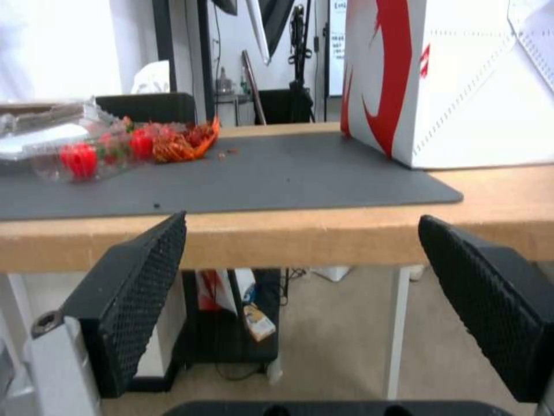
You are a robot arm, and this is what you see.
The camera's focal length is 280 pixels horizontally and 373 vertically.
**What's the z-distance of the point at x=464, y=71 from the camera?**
265mm

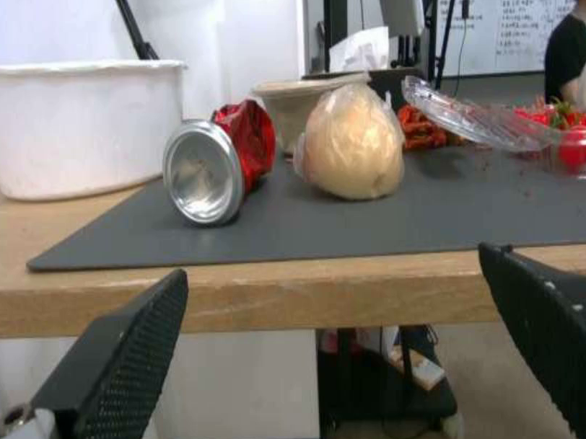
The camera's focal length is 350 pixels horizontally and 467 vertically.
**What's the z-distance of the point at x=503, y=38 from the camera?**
2440mm

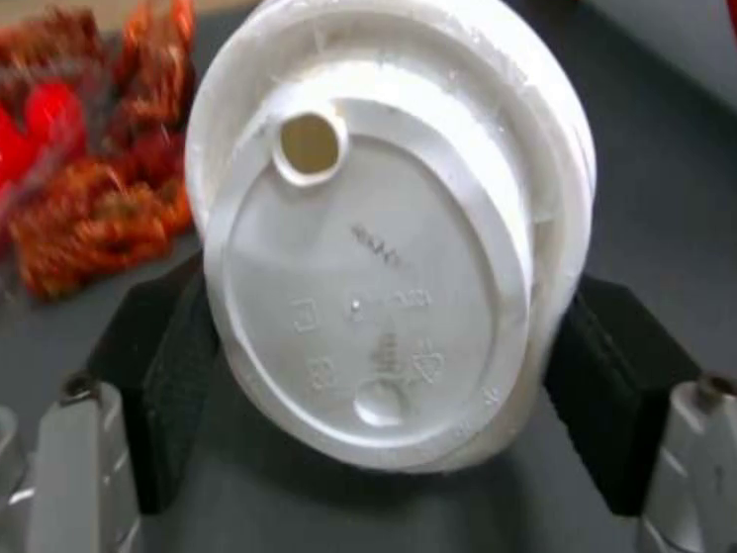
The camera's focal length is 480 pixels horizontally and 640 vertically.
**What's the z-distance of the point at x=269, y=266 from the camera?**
96mm

